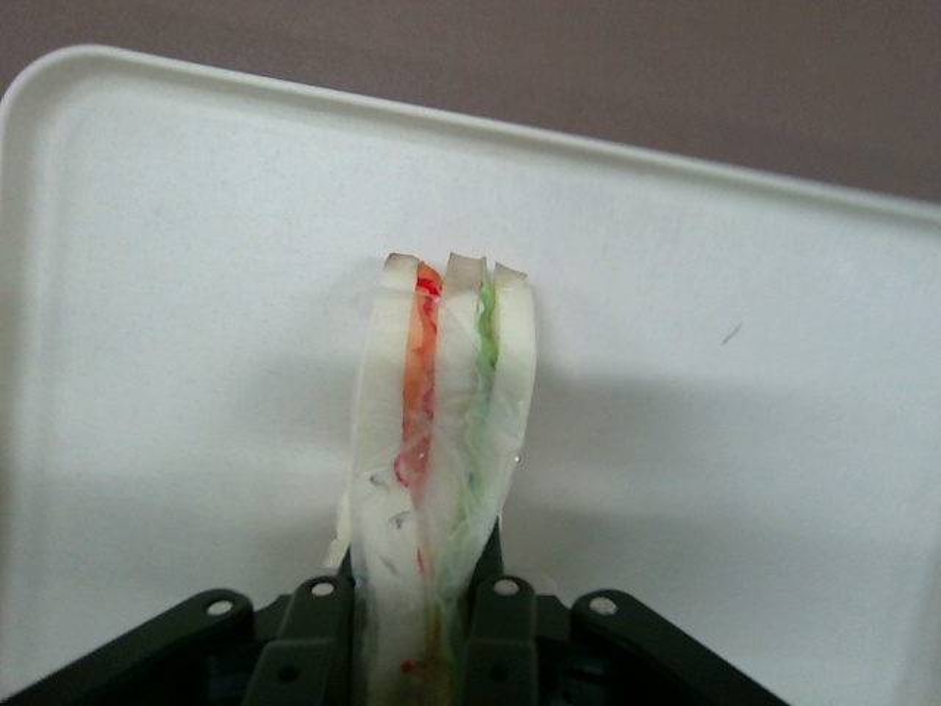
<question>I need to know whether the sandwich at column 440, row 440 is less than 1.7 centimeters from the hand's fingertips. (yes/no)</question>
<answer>no</answer>
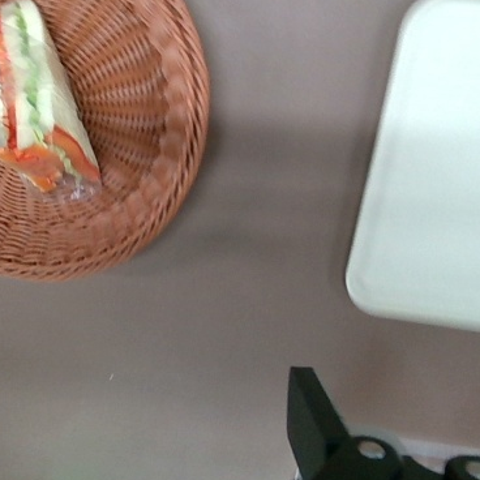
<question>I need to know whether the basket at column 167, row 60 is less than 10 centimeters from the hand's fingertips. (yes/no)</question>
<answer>no</answer>
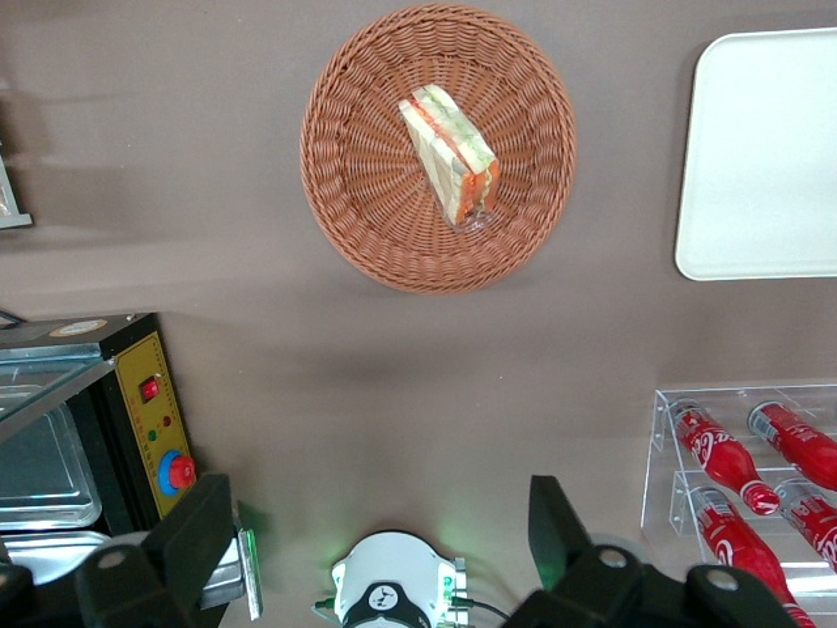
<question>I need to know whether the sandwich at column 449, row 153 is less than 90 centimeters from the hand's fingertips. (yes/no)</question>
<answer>yes</answer>
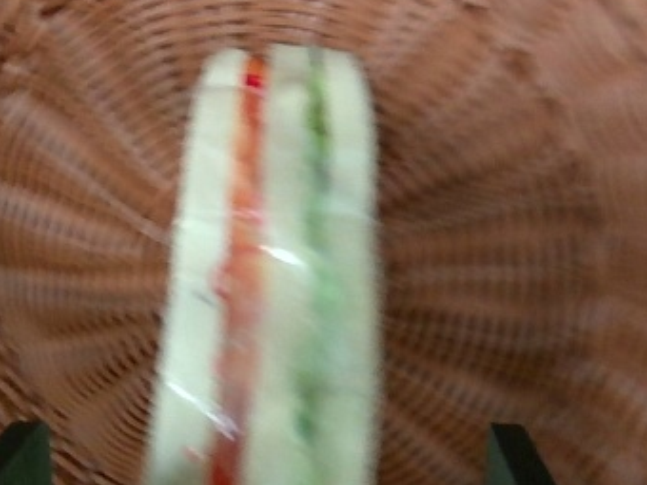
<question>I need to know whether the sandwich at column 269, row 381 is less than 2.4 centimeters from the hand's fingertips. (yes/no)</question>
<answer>yes</answer>
